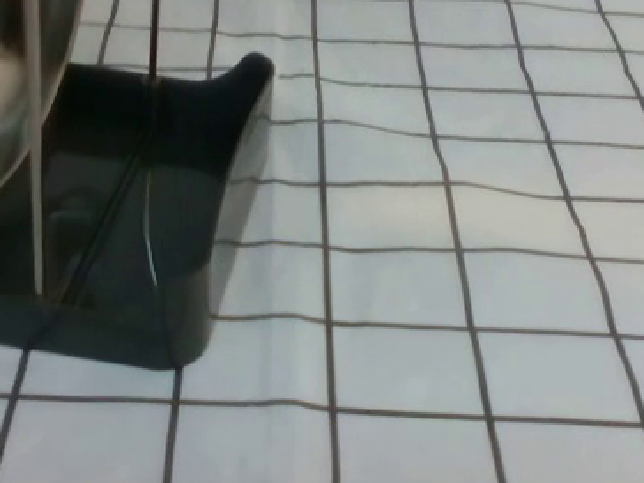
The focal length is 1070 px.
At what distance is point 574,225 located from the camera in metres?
0.42

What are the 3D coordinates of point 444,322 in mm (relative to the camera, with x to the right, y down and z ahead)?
(42, 28, 366)

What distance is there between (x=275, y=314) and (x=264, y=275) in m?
0.02

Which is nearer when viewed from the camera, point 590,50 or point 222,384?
point 222,384

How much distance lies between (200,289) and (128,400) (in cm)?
4.1

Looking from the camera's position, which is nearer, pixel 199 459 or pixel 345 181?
pixel 199 459

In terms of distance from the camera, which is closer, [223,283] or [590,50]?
[223,283]

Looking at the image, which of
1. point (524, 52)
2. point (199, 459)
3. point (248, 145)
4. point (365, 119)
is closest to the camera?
point (199, 459)

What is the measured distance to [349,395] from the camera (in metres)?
0.34

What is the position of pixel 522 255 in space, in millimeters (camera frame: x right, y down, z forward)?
(74, 5, 399)

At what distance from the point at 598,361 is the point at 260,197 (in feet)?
0.46

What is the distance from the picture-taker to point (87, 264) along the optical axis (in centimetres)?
37.8

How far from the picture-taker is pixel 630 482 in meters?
0.32

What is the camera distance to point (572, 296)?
1.258 ft

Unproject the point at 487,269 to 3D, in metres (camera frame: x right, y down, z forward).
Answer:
(0.060, 0.010, 0.391)

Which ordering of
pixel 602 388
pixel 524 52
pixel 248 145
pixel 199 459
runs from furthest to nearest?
pixel 524 52, pixel 248 145, pixel 602 388, pixel 199 459

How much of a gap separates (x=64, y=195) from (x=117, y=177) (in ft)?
0.07

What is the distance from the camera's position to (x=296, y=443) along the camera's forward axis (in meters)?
0.32

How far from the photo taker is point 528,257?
0.40 metres

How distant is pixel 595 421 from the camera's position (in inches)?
13.24

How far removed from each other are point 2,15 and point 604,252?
230 mm

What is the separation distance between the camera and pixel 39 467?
0.990 ft
